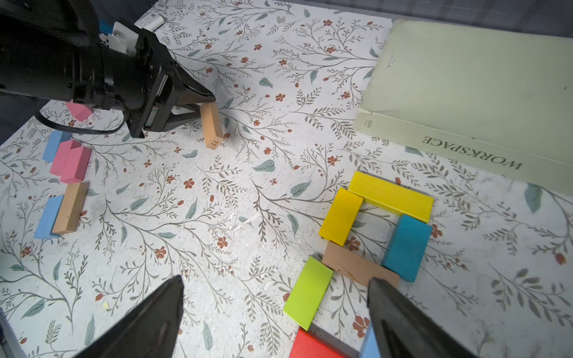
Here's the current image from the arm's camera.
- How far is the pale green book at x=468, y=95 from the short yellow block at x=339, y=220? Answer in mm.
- 212 mm
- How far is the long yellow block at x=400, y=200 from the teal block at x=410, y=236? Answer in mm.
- 38 mm
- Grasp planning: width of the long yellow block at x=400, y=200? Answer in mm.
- 31 mm
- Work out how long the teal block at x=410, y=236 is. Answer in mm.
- 59 mm
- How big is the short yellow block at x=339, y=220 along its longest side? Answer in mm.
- 60 mm
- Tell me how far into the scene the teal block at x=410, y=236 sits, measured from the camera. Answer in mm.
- 217 mm
